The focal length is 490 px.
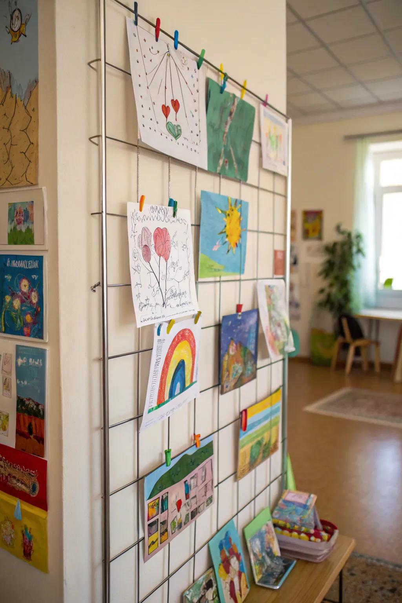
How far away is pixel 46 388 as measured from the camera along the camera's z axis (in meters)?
0.96

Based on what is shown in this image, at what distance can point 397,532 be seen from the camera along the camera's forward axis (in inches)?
91.4

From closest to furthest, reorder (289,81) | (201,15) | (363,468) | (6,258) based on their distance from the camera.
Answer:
(6,258)
(201,15)
(363,468)
(289,81)

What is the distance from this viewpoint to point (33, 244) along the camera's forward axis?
0.96m

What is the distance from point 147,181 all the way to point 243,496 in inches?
41.3

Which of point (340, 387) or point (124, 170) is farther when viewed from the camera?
point (340, 387)

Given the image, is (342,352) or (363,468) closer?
(363,468)

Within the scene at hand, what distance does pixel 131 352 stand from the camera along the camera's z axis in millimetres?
1075

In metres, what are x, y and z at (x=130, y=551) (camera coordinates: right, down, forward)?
(-0.16, 0.56, 1.10)

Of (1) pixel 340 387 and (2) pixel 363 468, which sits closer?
(2) pixel 363 468

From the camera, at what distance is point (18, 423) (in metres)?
1.04

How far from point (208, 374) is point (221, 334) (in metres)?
0.12

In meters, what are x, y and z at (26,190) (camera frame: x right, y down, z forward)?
(-0.34, -0.22, 0.97)

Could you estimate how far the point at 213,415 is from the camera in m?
1.41

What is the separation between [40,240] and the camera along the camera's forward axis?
948 millimetres

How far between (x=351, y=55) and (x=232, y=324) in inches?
142

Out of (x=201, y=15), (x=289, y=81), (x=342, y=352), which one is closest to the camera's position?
(x=201, y=15)

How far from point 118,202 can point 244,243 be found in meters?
0.58

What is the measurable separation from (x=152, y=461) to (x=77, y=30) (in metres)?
0.93

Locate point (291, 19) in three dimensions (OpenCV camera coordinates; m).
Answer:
(0.64, -2.01, 3.51)

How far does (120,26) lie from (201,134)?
317 mm

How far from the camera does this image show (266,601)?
1.42m

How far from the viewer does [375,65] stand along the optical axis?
4344 millimetres
